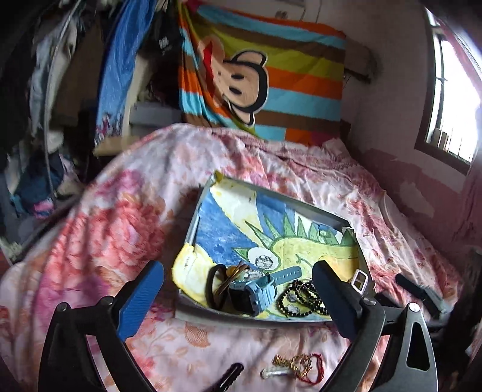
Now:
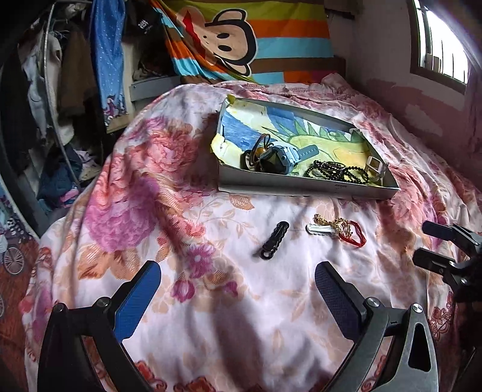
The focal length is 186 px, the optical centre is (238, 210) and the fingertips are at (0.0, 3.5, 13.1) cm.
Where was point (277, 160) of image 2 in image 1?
[247, 300]
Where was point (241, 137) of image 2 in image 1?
[217, 239]
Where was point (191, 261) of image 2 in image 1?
out of view
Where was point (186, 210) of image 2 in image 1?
[136, 338]
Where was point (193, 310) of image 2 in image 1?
out of view
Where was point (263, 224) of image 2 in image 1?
[216, 364]
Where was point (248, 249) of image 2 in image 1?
[197, 389]
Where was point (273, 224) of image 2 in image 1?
[227, 364]
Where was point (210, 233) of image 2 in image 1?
[159, 368]
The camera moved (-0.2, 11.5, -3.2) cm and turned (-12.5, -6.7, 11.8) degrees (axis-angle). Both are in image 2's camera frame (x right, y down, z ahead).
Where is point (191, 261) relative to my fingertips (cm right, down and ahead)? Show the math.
Match in image 1: out of view, so can't triangulate
Depth ≈ 15.7 cm
Right of the camera ≈ -4.1 cm
Down from the camera ≈ 4.5 cm
Offset = (right, down, depth) - fingertips = (-4.1, 4.5, 15.7) - (0.0, 3.5, 13.1) = (-4.1, 1.0, 2.6) cm
Between the fingers? no
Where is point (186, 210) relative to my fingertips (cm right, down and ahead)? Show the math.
Match in image 1: (136, 338)
Lens distortion: too large to triangulate
Depth ≈ 20.6 cm
Right of the camera = (x - centre x) * depth / focal length = (186 - 238) * 20.6 / 186 = -5.8 cm
Down from the camera = (y - centre y) * depth / focal length = (210 - 210) * 20.6 / 186 = 0.0 cm
Offset = (right, down, depth) - fingertips = (-5.8, 0.0, 20.6) - (0.0, 3.5, 13.1) = (-5.8, -3.5, 7.5) cm
Between the fingers? no
